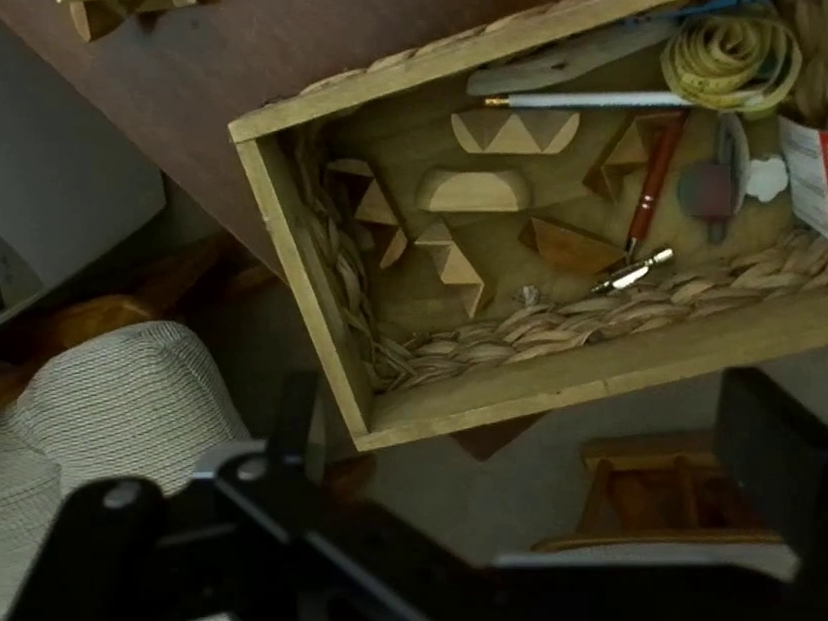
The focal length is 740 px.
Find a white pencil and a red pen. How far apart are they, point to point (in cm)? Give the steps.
White pencil: pixel (636, 99), depth ~ 42.2 cm
Red pen: pixel (667, 142), depth ~ 43.6 cm
Gap across the image ~ 3.1 cm
Depth gap = 43.6 - 42.2 = 1.4 cm
Total distance = sqrt(gap across the image**2 + depth gap**2) = sqrt(3.1**2 + 1.4**2) = 3.4 cm
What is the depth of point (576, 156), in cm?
45.7
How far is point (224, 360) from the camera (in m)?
1.23
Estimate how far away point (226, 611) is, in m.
0.12
